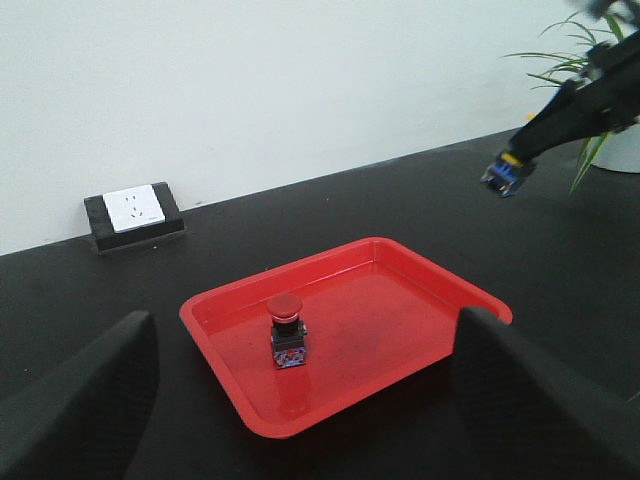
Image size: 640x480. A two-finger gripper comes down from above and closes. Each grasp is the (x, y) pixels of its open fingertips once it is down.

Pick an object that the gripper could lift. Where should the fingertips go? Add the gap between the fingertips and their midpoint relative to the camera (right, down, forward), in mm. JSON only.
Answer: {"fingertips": [[260, 329], [313, 323]], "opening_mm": 58, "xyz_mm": [-28, 116, 538]}

